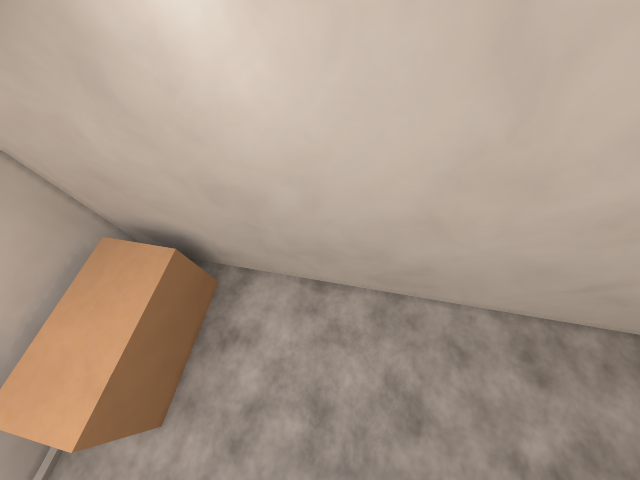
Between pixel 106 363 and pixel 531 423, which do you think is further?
pixel 531 423

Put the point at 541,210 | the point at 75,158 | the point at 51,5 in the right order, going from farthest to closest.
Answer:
the point at 75,158 → the point at 541,210 → the point at 51,5

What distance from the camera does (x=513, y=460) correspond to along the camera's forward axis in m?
1.382

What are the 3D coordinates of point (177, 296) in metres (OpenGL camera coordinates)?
(-0.870, -0.345, -1.536)

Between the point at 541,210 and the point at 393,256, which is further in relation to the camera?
the point at 393,256

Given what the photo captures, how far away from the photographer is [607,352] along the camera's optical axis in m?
1.591

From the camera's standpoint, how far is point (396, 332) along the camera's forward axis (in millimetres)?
1729

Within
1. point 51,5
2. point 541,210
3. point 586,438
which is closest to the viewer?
point 51,5

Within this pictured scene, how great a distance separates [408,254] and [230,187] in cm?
90.8

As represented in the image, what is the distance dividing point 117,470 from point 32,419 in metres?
0.682

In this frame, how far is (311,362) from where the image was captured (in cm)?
167.7

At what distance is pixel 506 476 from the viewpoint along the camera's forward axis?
4.441ft

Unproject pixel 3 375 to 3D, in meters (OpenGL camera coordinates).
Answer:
(-1.622, -0.695, -1.290)

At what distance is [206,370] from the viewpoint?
1.697 metres

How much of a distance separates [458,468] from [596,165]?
1.622 meters

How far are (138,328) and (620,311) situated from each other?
2.574 meters

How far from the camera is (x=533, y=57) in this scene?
1.579 ft

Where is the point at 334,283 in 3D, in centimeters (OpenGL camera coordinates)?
(11.1, -33.2, -192.2)

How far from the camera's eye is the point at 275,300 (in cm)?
189.1

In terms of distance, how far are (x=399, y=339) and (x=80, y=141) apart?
6.431 ft

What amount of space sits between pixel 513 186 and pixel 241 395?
5.923 feet

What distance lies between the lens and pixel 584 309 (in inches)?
57.08
